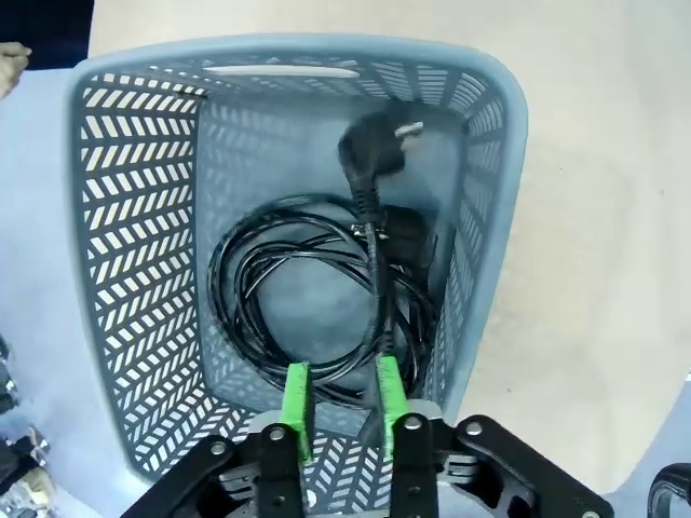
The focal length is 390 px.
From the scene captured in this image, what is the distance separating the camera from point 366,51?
0.122m

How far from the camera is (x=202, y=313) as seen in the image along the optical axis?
330mm

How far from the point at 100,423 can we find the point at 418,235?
8.307ft

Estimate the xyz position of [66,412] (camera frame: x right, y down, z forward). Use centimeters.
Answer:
(-192.0, 102.4, 206.7)

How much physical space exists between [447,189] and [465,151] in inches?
1.10

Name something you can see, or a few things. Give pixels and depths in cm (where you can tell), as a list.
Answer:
- black cord [374, 292]
- chunky plug [368, 153]: 23.4 cm

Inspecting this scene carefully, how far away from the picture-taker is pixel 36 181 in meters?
1.450

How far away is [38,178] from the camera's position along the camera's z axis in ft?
4.728

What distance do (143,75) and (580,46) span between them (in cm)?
27.0

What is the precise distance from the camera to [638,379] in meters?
0.256

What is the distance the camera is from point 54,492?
276.2 centimetres

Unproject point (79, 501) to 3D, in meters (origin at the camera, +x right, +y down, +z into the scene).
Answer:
(-2.676, 2.388, 2.737)

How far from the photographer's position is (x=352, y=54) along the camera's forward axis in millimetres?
126

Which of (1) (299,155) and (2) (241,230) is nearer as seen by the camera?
(1) (299,155)

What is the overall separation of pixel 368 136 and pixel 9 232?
7.821ft

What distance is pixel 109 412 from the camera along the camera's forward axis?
231mm

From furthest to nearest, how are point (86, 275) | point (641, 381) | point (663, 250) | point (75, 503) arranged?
1. point (75, 503)
2. point (641, 381)
3. point (663, 250)
4. point (86, 275)

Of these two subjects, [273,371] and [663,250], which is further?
[273,371]
